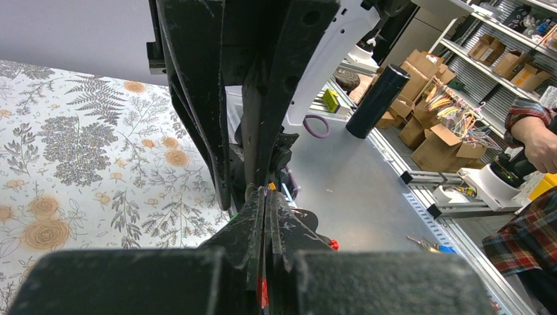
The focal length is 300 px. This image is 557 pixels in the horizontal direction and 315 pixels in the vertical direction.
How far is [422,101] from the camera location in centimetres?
334.5

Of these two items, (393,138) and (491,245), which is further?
(393,138)

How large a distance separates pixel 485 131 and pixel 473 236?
9.585 feet

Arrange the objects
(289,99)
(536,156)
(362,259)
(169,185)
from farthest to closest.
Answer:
(536,156) → (169,185) → (289,99) → (362,259)

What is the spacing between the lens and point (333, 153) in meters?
0.750

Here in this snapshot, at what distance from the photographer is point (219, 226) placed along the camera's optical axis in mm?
456

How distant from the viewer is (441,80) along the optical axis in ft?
11.641

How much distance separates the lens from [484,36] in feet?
11.608

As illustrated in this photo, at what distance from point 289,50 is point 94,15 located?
0.587 meters

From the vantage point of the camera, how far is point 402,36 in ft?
13.318

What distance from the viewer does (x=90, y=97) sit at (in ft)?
1.790

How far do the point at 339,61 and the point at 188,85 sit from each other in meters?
0.325

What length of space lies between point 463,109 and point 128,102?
3.201m

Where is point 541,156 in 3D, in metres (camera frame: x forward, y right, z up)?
(0.721, 0.624, 0.002)

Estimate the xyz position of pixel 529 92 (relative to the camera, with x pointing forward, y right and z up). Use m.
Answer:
(3.132, 2.591, 0.666)

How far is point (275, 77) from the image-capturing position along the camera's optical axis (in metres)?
0.135

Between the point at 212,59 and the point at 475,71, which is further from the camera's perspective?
the point at 475,71

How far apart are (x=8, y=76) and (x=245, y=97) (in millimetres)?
559

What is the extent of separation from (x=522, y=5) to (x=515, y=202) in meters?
3.533

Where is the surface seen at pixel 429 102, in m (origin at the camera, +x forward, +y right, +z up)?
(3.193, 1.587, 0.576)

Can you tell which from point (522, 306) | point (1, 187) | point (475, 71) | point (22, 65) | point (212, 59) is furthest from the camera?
point (475, 71)

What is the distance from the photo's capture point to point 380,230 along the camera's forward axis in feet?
1.985
